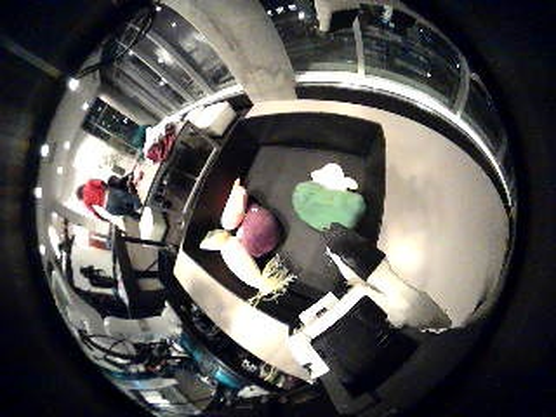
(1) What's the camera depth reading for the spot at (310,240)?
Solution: About 30.6 centimetres
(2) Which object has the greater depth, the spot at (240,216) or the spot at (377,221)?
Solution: The spot at (240,216)
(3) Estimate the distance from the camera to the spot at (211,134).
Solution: About 168.8 centimetres
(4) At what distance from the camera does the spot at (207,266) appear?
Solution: About 26.0 centimetres
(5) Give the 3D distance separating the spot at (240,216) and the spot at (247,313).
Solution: About 29.5 centimetres
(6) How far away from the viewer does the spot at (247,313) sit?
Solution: About 31.4 centimetres
